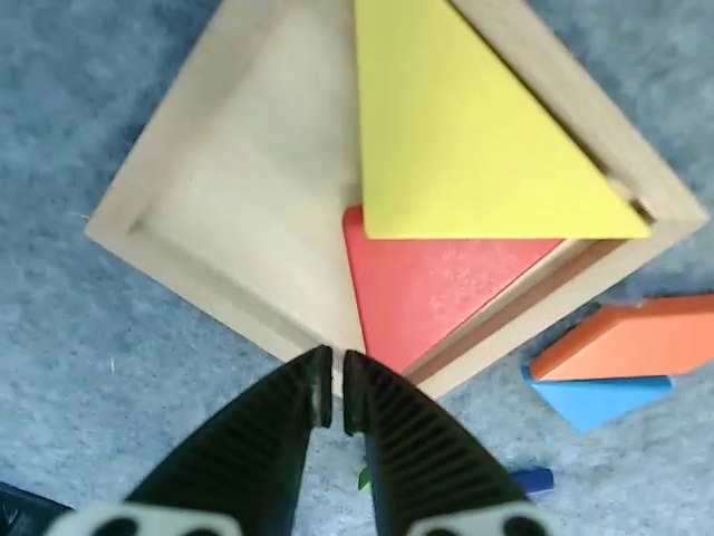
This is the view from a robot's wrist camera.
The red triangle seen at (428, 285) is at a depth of 14.3 cm.
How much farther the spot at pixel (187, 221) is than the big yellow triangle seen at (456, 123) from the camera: 3.1 cm.
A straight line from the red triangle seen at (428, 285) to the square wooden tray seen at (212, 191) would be 6.6 cm long.
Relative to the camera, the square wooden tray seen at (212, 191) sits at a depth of 14.0 cm.
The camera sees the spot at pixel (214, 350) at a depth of 18.0 cm.
